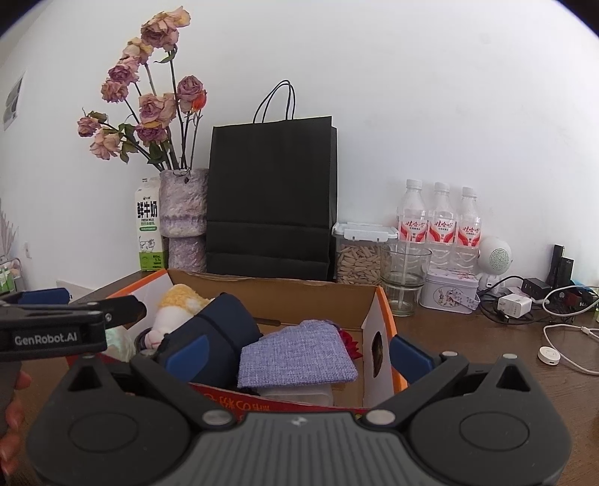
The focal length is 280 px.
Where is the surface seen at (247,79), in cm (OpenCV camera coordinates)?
(-12.6, -45.4, 54.0)

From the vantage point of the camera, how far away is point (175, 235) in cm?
55.1

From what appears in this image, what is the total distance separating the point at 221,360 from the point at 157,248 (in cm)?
48.7

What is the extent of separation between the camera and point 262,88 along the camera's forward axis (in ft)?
1.773

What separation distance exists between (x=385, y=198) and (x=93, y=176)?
0.926 metres

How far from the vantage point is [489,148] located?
1.525 feet

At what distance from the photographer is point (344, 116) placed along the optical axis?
52.5 centimetres

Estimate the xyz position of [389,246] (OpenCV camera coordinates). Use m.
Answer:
(0.156, -0.041, 0.468)

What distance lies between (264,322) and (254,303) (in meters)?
0.031

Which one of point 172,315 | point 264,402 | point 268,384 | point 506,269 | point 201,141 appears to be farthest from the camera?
point 201,141

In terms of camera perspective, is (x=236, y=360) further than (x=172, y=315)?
No

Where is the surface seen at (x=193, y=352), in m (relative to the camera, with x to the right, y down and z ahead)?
(-0.046, 0.035, 0.109)

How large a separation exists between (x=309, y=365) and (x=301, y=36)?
679 mm

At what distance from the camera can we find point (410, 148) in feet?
1.681

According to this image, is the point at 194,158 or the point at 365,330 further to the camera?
the point at 194,158

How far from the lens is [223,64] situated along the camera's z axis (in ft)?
1.767

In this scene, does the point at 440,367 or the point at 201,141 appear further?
the point at 201,141

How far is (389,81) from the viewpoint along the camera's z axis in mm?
477

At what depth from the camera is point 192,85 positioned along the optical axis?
408mm

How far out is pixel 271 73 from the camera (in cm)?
52.5

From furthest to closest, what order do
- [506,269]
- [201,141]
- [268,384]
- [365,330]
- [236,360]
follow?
[201,141]
[506,269]
[365,330]
[236,360]
[268,384]

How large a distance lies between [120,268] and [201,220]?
1.486 ft

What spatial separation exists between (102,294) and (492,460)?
24.70 inches
